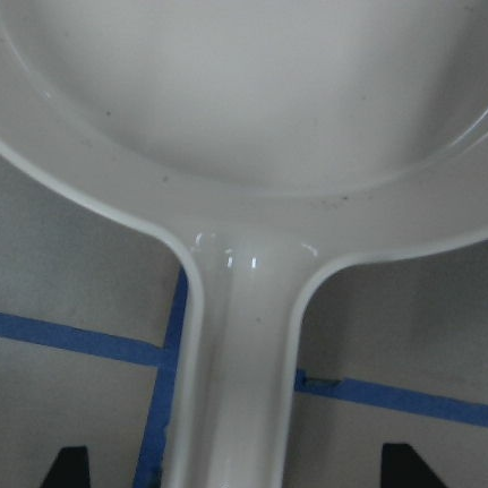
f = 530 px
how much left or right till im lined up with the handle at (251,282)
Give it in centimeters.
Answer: right: 0.3
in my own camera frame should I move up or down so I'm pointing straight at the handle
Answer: up
